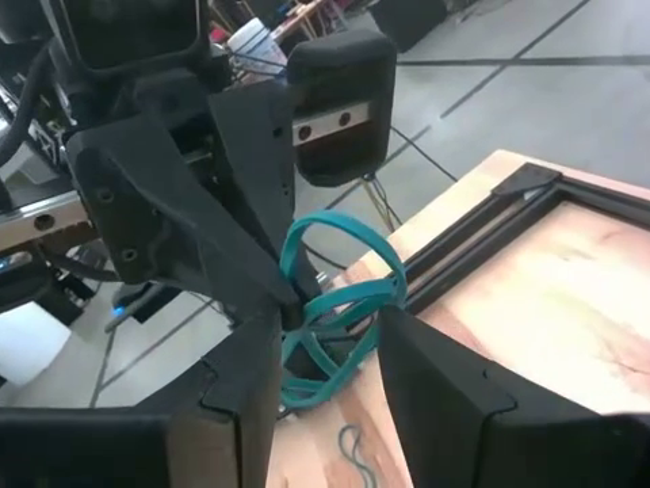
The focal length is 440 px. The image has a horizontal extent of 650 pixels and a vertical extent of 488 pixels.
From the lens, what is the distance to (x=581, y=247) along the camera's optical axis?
0.48 m

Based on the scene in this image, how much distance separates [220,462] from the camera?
1.94 inches

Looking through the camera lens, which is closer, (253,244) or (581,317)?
(253,244)

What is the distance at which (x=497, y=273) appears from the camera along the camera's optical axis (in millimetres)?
520

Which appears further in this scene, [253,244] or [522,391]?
[253,244]

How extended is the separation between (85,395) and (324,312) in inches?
145.38

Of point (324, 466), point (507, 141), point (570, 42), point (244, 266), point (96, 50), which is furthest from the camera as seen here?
point (570, 42)

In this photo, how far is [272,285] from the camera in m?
0.11

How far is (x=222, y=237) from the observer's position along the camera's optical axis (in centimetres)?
11.9

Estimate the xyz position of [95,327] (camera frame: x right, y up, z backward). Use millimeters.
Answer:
(-2267, -822, -4141)

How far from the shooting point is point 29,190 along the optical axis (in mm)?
143

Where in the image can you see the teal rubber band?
(331, 305)

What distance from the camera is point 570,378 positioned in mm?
387

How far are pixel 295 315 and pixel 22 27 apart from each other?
0.538ft

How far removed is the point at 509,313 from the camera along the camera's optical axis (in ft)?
1.54

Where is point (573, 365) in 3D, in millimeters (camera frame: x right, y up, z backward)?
(213, -105, -395)

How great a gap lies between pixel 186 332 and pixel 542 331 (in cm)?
280.2

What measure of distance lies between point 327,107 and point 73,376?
416.6 centimetres
